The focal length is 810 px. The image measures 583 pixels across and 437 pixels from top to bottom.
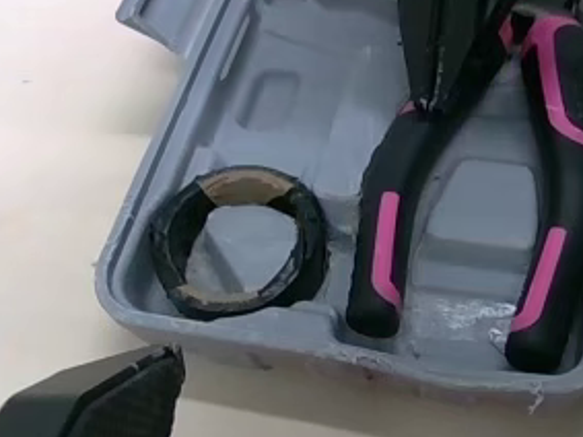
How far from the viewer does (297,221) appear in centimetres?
20.5

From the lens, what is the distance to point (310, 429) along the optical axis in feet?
0.619

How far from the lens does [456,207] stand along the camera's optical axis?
205 millimetres

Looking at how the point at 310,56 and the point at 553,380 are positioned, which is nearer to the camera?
the point at 553,380

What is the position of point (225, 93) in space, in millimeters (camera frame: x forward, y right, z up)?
(244, -19, 36)

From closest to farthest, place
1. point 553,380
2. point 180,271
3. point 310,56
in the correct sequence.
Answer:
point 553,380 < point 180,271 < point 310,56

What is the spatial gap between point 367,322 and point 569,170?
62 millimetres

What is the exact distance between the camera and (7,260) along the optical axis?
10.12 inches

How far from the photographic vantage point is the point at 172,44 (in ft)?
0.796

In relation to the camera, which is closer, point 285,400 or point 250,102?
point 285,400

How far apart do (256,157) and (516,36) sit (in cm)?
8.0

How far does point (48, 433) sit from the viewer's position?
0.233 feet

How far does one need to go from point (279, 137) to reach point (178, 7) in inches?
1.88

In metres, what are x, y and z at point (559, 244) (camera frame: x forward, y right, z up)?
(0.180, 0.061, -0.006)

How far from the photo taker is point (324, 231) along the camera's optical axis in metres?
0.205

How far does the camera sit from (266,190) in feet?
0.700

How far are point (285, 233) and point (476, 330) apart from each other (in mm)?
55

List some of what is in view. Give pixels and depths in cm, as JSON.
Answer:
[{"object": "tool case", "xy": [264, 60], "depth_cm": 25.5}]
